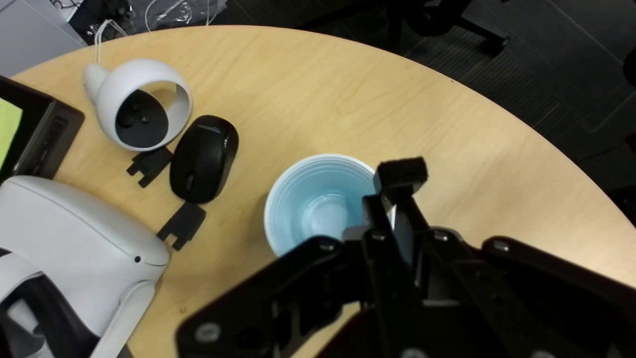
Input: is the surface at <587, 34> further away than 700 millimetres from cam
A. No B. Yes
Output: B
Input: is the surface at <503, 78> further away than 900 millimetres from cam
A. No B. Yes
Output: B
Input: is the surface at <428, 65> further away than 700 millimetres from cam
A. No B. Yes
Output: B
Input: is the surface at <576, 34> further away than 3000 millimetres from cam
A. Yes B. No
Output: B
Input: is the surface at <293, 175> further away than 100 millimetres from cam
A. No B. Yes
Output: B
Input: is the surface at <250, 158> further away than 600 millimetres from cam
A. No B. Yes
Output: A
